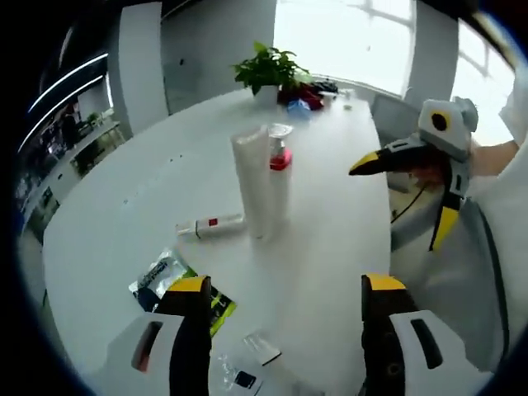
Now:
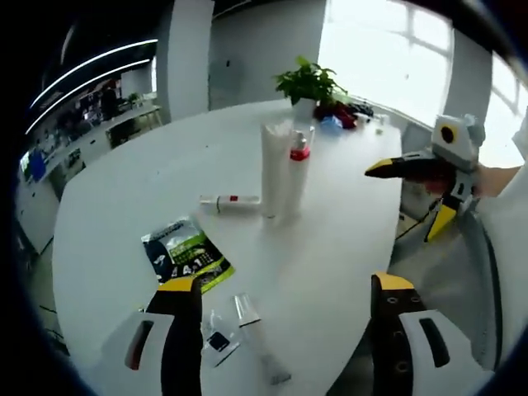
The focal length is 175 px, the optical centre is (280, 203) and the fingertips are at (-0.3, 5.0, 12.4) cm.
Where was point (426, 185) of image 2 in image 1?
[415, 172]
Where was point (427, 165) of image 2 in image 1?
[416, 153]
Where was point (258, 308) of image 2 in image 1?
[272, 341]
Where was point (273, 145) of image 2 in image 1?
[249, 158]
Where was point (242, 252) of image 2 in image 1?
[238, 284]
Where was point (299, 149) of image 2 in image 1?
[279, 156]
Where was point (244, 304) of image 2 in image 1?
[260, 342]
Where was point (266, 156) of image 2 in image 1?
[242, 170]
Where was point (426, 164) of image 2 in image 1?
[415, 153]
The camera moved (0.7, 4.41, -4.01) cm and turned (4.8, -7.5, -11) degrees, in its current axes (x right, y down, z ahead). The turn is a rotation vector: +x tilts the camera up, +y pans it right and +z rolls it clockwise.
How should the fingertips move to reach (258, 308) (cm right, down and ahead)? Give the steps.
Match in image 1: (272, 341)
Lens distortion: too large to triangulate
Estimated depth ≈ 20.1 cm
Right of the camera ≈ -3.0 cm
Down from the camera ≈ 13.9 cm
From the fingertips = (right, down, depth) - fingertips = (-3.0, 13.9, 20.1) - (-0.3, 5.0, 12.4) = (-2.7, 8.9, 7.7) cm
Is that point where the fingertips would close? no
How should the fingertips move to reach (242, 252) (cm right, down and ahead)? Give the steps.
Match in image 1: (238, 284)
Lens distortion: too large to triangulate
Estimated depth ≈ 26.4 cm
Right of the camera ≈ -6.1 cm
Down from the camera ≈ 7.8 cm
From the fingertips = (right, down, depth) - fingertips = (-6.1, 7.8, 26.4) - (-0.3, 5.0, 12.4) = (-5.8, 2.8, 14.0) cm
Is that point where the fingertips would close? no
